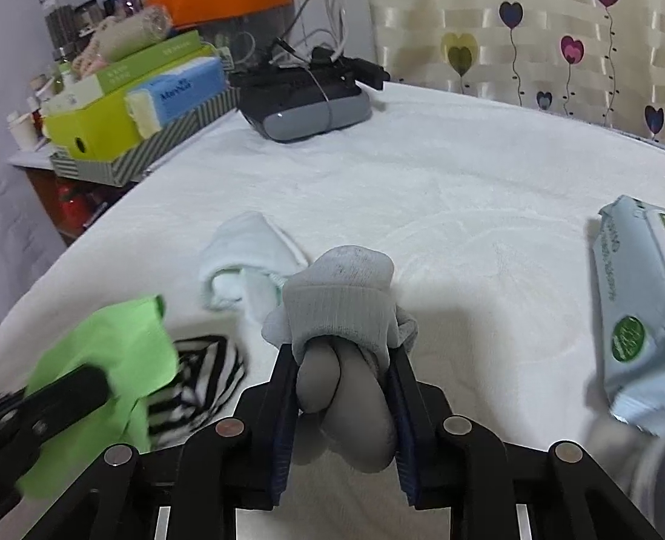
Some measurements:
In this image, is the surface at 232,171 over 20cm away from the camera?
Yes

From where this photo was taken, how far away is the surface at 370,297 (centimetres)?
11.1cm

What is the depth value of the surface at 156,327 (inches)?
5.1in

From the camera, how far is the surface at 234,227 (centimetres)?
21.6cm

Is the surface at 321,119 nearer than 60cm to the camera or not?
Yes

